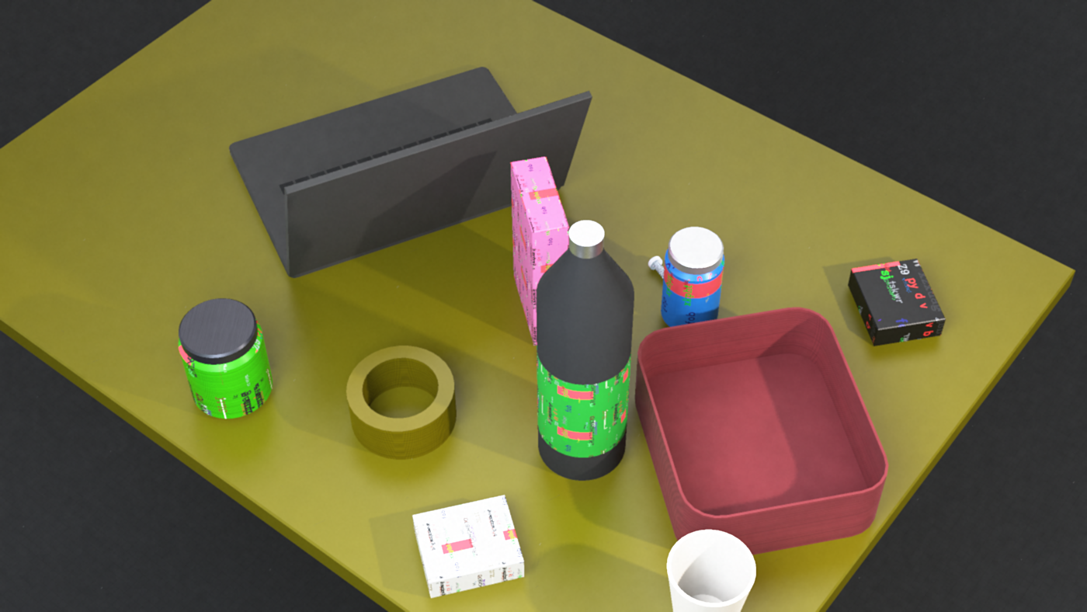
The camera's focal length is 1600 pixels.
Tell me the width of the bottle in the real world. Answer in metres. Answer in a sentence.
Answer:
The width of the bottle is 0.09 meters.
What gripper opening do I need for the roll of tape, in metres? Answer in a sentence.
Answer:
Side to side, the width of the roll of tape is about 0.10 meters.
The bottle or the bolt: which one is farther away from the camera? Answer in a sentence.
Answer:
Comparing the bottle with the bolt, the object at greater depth is the bolt.
